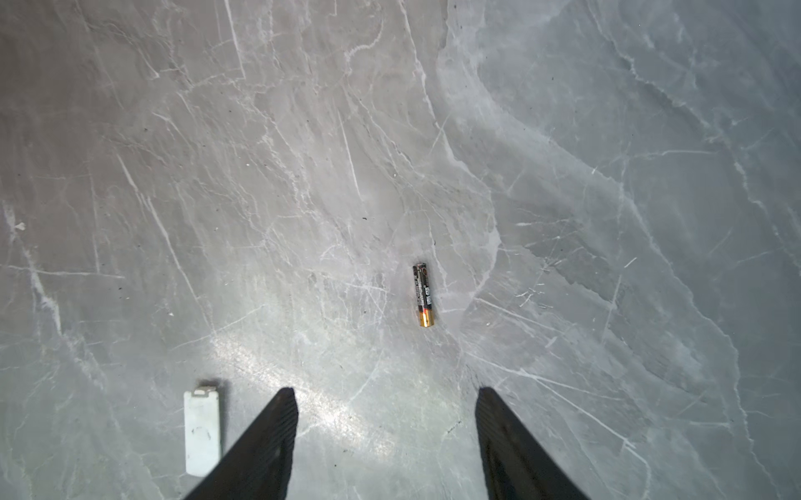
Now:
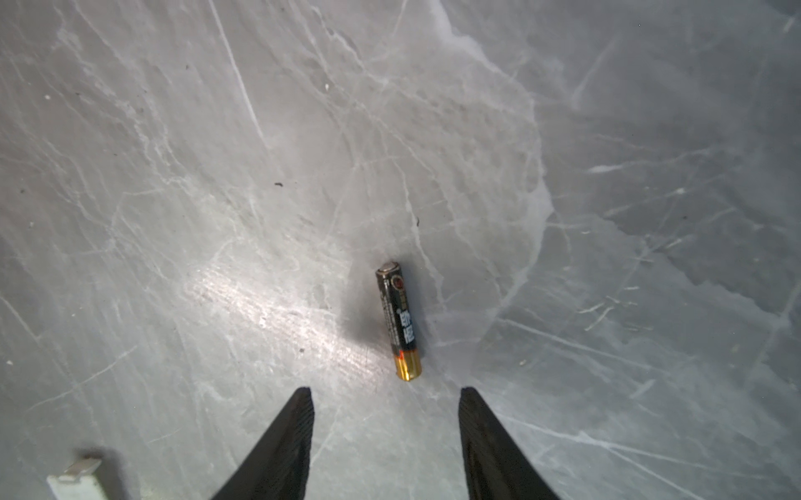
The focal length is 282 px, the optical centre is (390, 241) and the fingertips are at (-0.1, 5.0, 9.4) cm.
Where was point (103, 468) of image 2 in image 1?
[219, 391]
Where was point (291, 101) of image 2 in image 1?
[376, 180]
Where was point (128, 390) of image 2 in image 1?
[248, 336]
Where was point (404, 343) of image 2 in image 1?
[426, 304]
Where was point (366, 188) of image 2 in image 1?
[410, 224]
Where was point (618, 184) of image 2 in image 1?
[530, 232]
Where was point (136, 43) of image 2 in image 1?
[302, 146]
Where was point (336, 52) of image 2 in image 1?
[401, 161]
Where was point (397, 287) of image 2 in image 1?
[424, 274]
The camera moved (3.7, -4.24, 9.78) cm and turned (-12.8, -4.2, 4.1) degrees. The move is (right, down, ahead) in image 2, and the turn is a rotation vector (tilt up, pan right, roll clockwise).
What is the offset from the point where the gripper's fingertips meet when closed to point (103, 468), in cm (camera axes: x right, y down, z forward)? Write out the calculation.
Match in image 1: (219, 391)
Lens distortion: small
Corrected for the turn = (219, 391) rotated by (12.8, 4.2, -4.1) degrees = (267, 323)
Parallax in x = 267 - 103 = 164 px
Pixels from centre = 267 - 390 = -123 px
Depth = (focal length × move right - pixels from centre × move ahead) / parallax = (282 × 3.7 - (-123) × 9.78) / 164 = (1043.4 - (-1202.94)) / 164 = 2246.34 / 164 = 13.7 cm
Right of the camera ≈ -14.0 cm
Down from the camera ≈ 10.4 cm
Offset = (right, down, depth) - fingertips = (-14.0, 10.4, 13.7) - (-0.1, 5.0, 9.4) = (-13.9, 5.4, 4.3) cm
Between the fingers? no
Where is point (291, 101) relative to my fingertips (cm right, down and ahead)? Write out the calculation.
Match in image 1: (376, 180)
Lens distortion: small
Corrected for the turn = (376, 180) rotated by (12.8, 4.2, -4.1) degrees = (389, 110)
Parallax in x = 389 - 291 = 98 px
Pixels from centre = 389 - 390 = -1 px
Depth = (focal length × move right - pixels from centre × move ahead) / parallax = (282 × 3.7 - (-1) × 9.78) / 98 = (1043.4 - (-9.78)) / 98 = 1053.18 / 98 = 10.7 cm
Right of the camera ≈ -3.8 cm
Down from the camera ≈ -5.0 cm
Offset = (right, down, depth) - fingertips = (-3.8, -5.0, 10.7) - (-0.1, 5.0, 9.4) = (-3.7, -10.0, 1.3) cm
Between the fingers? no
